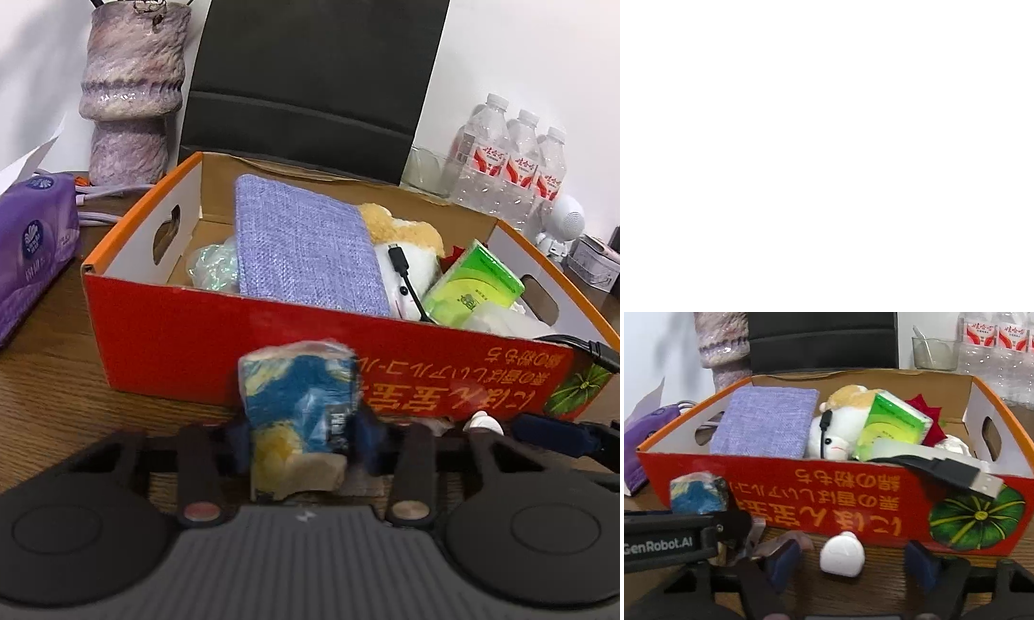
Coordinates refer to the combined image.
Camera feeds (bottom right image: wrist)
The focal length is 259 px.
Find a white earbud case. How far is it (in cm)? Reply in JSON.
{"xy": [842, 554], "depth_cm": 15.8}
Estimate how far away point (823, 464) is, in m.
0.138
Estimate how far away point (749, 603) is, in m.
0.063
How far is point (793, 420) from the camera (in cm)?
23.9
